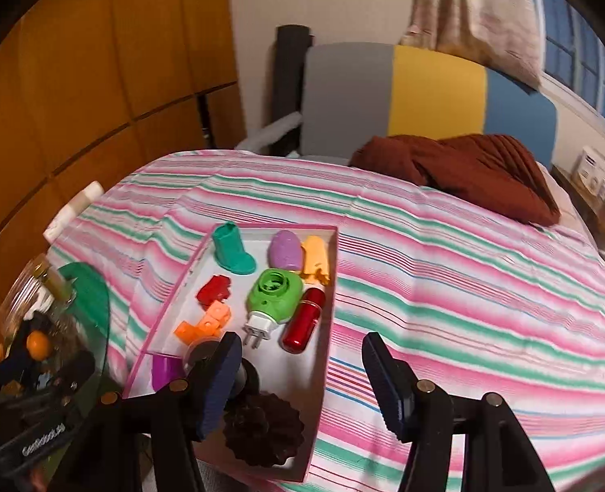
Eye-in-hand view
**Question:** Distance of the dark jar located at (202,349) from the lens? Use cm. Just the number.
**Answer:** 17

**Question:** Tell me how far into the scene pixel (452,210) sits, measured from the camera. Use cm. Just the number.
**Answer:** 40

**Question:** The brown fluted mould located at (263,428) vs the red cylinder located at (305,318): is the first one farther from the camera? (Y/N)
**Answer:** N

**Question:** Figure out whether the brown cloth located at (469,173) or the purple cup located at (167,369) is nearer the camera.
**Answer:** purple cup

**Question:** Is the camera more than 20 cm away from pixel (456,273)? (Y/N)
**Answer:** Y

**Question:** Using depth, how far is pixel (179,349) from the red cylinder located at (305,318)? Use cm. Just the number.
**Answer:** 15

